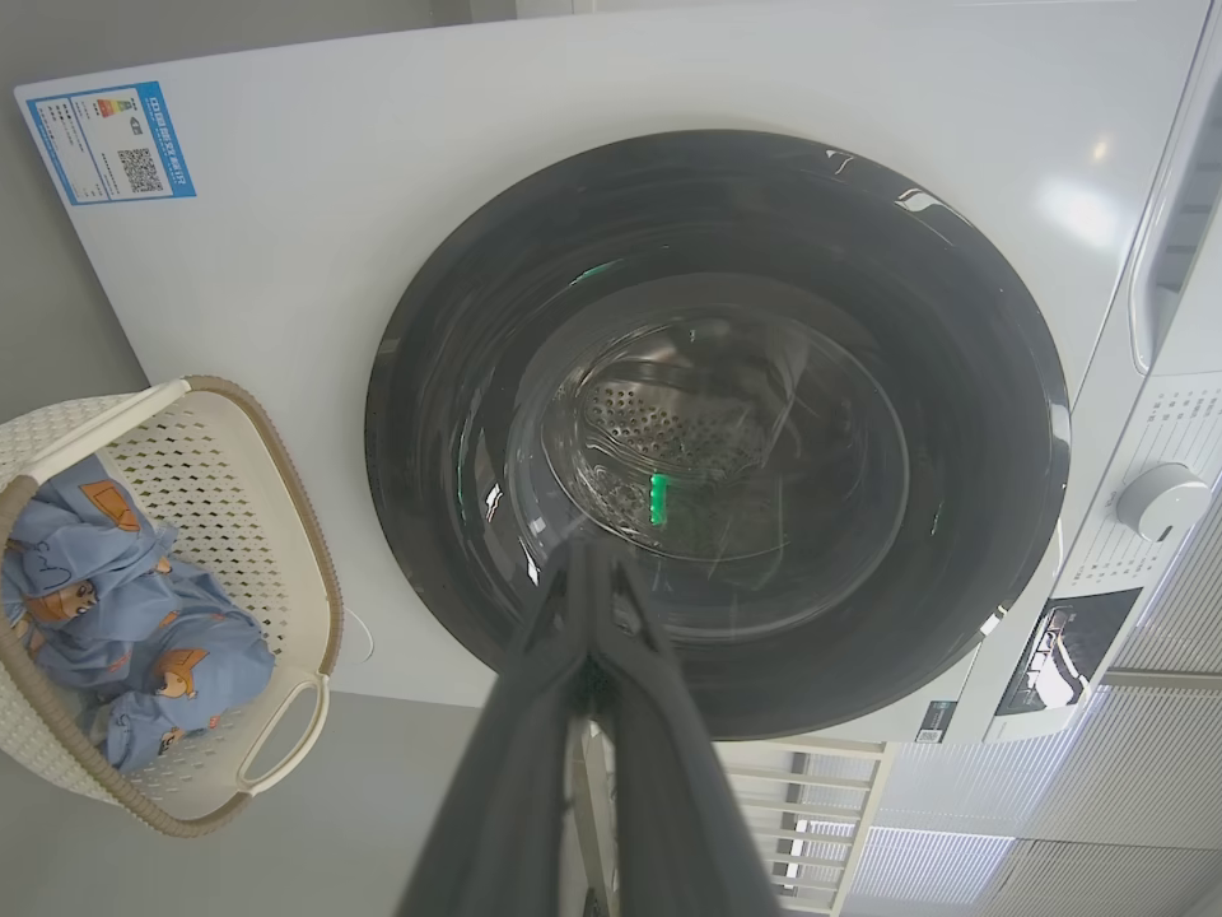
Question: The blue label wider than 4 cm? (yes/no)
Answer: yes

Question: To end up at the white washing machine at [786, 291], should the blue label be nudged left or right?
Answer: right

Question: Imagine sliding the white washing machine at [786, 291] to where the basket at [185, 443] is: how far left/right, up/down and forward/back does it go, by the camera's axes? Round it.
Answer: 42 cm left / 9 cm down / 9 cm forward

